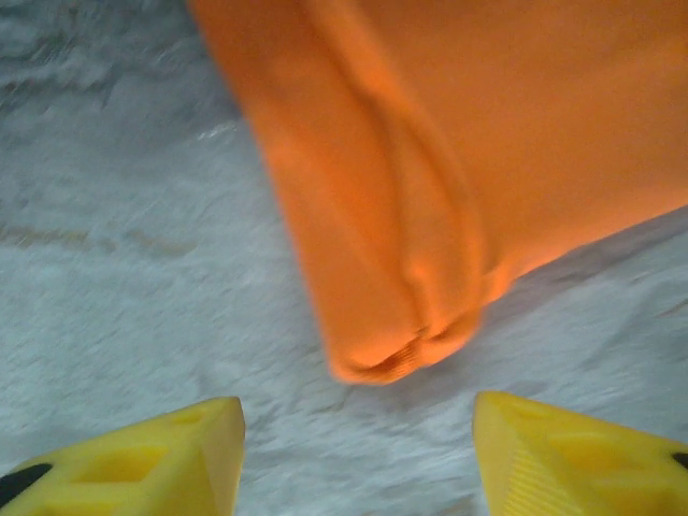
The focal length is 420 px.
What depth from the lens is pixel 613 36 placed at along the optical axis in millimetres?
194

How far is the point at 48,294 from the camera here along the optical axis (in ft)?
0.661

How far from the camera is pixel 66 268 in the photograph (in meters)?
0.203

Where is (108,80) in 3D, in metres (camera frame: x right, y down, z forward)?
(-0.125, -0.092, 0.215)

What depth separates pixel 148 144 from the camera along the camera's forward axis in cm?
21.0

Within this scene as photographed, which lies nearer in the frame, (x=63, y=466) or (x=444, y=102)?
(x=63, y=466)

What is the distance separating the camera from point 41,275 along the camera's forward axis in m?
0.203

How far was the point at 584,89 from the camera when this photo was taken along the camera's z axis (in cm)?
19.2

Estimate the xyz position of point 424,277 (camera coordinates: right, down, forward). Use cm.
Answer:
(2.7, 0.7, 15.2)

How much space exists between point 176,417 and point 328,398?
0.118 m

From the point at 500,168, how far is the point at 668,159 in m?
0.073

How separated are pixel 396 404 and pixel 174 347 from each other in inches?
4.16

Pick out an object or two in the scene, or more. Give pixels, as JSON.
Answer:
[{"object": "trousers", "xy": [430, 161]}]

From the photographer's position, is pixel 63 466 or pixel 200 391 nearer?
pixel 63 466

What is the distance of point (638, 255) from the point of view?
195mm

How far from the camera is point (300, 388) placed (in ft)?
0.631

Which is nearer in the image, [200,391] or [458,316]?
[458,316]

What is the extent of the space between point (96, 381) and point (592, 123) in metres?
0.258
